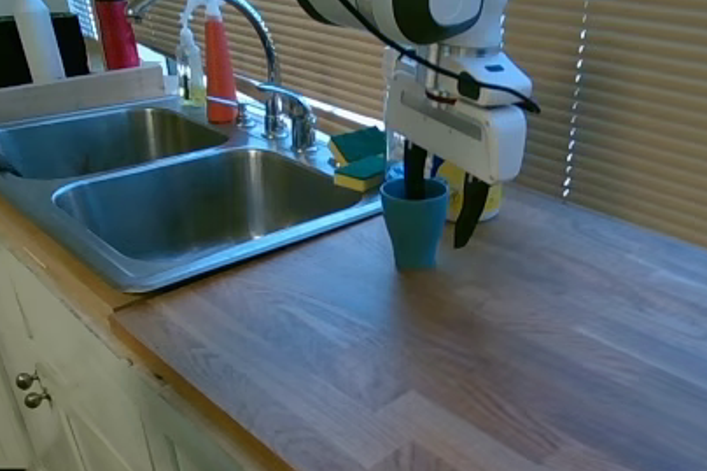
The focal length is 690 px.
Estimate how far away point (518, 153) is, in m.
0.70
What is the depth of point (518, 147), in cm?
69.3
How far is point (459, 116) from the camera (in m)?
0.72
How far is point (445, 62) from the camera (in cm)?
67.8
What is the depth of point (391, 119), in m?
0.81
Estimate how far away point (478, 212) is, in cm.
77.0
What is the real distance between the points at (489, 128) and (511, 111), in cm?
3.0
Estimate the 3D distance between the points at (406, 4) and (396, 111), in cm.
22.5
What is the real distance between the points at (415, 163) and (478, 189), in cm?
10.5
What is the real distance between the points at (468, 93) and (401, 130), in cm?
14.7
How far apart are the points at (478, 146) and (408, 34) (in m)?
0.14
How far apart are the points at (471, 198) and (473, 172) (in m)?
0.03
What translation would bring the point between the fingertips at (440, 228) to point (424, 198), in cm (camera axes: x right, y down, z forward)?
-1.9, -3.8, 1.6
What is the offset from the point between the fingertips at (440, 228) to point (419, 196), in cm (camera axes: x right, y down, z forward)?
-2.5, -3.9, 1.0
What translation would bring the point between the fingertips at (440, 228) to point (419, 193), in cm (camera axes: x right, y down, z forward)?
-2.5, -4.3, 0.7
